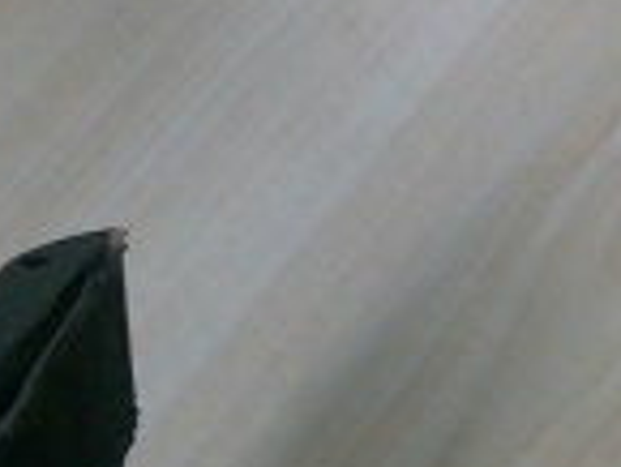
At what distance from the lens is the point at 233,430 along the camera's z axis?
15.6cm

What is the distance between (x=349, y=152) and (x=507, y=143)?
28mm

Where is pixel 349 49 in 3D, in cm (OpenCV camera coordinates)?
(0.7, -3.4, 17.0)

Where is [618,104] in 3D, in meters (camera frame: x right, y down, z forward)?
(0.055, -0.023, 0.162)

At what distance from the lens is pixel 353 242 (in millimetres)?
162

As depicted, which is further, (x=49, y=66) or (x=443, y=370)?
(x=49, y=66)

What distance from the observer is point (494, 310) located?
0.156 metres

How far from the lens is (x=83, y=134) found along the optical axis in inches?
6.75

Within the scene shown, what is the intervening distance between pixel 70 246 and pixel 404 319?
0.244 feet

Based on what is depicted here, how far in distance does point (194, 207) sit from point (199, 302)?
1.7 centimetres

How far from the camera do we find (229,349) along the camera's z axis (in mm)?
160

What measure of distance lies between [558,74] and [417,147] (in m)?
0.029

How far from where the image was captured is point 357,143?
16.6 cm

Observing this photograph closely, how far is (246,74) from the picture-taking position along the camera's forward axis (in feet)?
0.561

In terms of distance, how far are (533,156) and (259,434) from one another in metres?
0.067

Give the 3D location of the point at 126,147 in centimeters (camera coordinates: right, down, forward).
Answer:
(-3.3, -1.6, 17.0)

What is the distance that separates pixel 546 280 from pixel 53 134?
92 mm

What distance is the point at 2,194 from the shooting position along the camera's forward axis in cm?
17.0

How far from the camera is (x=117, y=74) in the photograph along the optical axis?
6.84 inches
